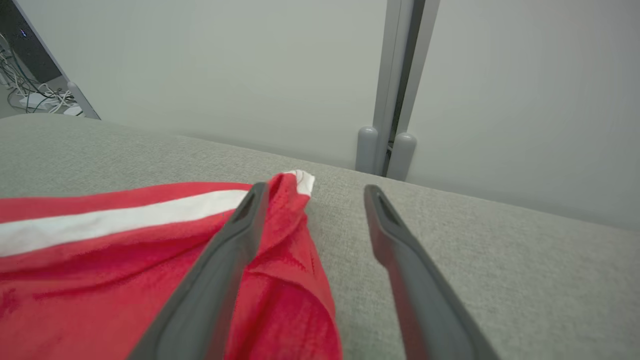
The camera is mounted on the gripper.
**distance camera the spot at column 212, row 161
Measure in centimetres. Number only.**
24.6

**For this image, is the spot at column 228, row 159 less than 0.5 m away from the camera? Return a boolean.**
True

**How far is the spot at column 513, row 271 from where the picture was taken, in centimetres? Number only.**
15.3

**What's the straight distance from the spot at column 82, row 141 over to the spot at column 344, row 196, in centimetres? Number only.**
30.9

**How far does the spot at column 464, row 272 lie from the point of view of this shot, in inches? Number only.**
6.0

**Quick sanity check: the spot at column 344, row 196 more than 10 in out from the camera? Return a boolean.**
False

